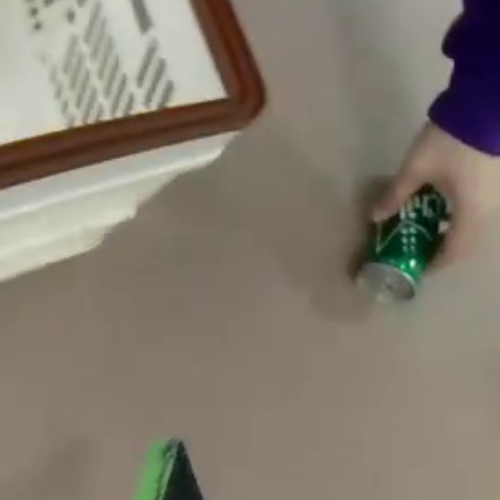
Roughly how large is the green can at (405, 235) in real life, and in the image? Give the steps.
Physical size ≈ 9.8 cm
Opposite edges: (375, 294), (431, 188)
Size in the image = √((431 - 375)² + (294 - 188)²) = 120 px
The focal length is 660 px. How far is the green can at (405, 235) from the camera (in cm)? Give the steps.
Depth = focal length · physical size / size in the image = 660 · 9.8 / 120 = 53.9 cm
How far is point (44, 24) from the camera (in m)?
0.377
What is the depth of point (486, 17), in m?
0.466
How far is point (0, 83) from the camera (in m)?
0.395
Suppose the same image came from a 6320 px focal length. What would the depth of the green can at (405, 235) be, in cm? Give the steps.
Depth = focal length · physical size / size in the image = 6320 · 9.8 / 120 = 516.1 cm
